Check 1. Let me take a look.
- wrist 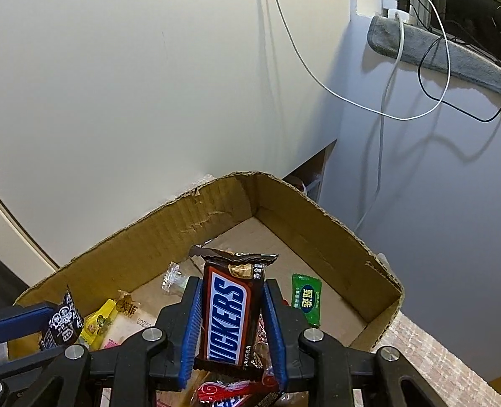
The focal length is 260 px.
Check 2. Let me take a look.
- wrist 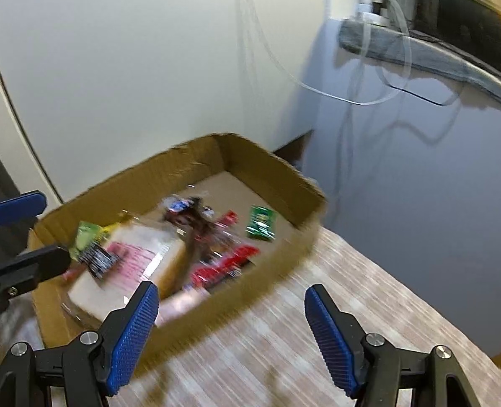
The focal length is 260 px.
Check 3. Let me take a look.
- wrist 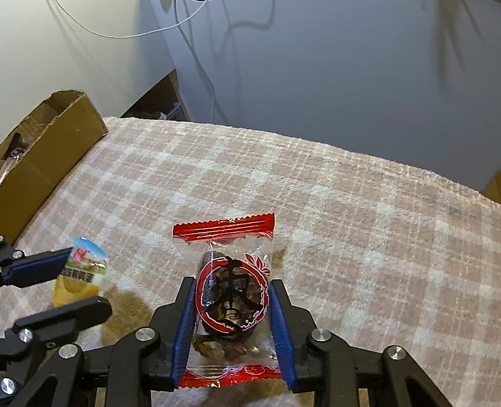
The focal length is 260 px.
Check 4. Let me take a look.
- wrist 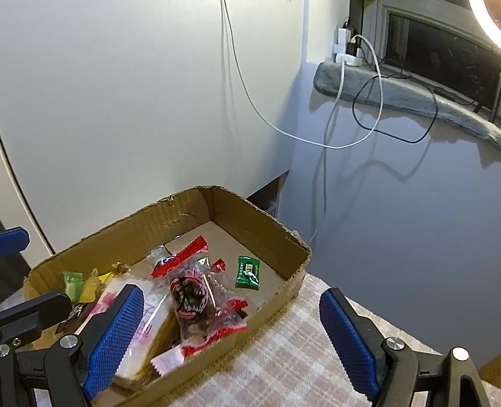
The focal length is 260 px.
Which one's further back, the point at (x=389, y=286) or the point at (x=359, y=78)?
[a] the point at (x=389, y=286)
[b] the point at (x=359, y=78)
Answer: [a]
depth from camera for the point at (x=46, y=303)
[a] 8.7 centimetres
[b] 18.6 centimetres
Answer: [a]
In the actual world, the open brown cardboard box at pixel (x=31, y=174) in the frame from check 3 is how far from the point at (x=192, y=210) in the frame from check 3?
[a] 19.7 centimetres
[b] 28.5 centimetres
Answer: [a]
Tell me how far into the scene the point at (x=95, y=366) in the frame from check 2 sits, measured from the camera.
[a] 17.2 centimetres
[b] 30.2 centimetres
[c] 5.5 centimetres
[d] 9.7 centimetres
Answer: [c]
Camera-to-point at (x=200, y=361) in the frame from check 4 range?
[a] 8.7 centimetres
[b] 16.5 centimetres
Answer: [b]
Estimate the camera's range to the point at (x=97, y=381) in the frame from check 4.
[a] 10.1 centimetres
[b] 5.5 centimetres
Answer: [b]
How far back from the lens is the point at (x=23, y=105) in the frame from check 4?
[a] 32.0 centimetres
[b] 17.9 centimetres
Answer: [b]
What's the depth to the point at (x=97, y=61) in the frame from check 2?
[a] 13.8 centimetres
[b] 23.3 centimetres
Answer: [b]
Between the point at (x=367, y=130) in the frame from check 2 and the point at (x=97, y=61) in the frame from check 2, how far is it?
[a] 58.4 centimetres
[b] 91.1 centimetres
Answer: [a]
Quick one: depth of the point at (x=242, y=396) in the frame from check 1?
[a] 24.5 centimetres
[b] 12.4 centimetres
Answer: [b]
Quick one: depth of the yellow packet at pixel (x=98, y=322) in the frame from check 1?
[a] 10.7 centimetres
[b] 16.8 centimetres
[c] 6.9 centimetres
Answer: [b]
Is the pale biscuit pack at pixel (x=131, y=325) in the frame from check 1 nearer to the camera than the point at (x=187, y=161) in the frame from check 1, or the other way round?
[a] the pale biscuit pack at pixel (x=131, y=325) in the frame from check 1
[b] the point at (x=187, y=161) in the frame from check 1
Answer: [a]
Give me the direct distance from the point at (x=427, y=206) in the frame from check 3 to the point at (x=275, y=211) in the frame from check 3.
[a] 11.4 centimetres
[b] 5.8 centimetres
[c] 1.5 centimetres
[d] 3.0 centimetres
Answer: [a]
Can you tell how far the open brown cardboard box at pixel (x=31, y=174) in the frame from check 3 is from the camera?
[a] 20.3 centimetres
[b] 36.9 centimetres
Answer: [a]
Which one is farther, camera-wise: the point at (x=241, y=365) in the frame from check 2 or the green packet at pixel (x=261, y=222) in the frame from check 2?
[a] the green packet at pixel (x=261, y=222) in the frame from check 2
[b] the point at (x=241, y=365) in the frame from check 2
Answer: [a]
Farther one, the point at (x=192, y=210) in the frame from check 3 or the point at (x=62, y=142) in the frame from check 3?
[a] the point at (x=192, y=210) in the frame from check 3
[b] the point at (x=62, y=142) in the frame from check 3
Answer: [b]
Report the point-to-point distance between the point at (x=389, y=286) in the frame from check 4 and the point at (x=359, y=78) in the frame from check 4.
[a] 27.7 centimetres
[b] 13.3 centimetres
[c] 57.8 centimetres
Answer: [c]
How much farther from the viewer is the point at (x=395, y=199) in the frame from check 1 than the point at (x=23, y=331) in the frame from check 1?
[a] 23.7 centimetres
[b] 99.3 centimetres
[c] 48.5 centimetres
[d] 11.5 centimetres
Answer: [c]
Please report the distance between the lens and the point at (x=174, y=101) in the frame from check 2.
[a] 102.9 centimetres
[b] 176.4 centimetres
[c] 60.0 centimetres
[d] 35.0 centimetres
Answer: [d]
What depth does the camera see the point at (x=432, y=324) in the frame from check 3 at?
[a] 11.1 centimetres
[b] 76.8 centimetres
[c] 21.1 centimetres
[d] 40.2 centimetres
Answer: [a]
